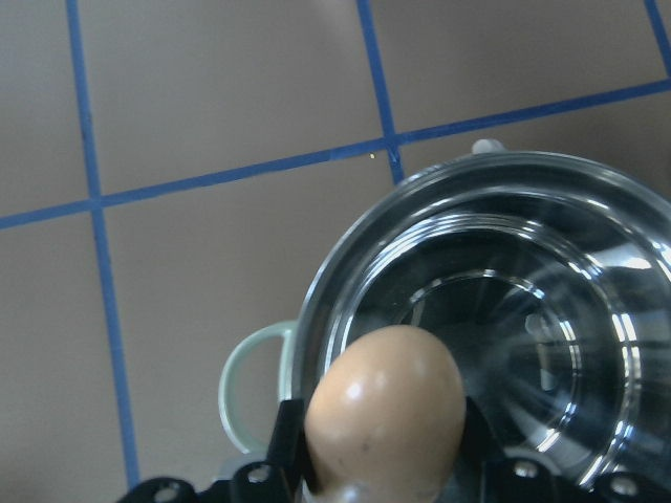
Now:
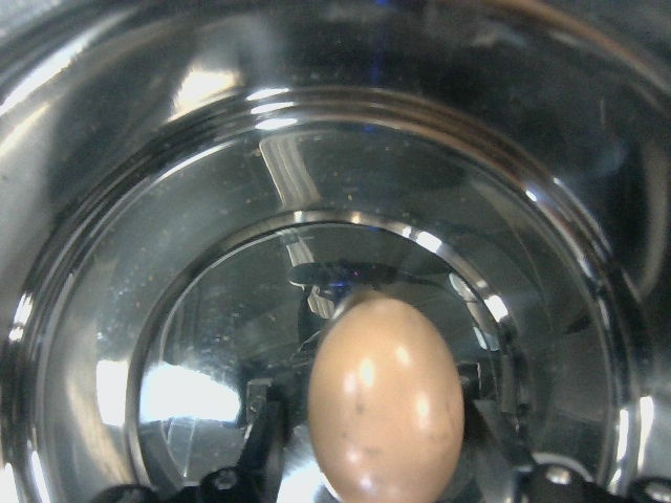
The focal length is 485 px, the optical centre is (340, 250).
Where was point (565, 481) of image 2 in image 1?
on the gripper
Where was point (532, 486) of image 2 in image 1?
on the gripper
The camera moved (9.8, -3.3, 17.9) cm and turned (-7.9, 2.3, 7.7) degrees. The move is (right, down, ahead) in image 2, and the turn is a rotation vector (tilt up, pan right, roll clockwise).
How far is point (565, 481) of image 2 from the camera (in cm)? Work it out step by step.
Match in image 1: it moves with the camera, so can't triangulate
Estimated depth ≈ 10.6 cm
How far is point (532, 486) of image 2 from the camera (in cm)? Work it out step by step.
Match in image 1: it moves with the camera, so can't triangulate
Estimated depth ≈ 10.7 cm
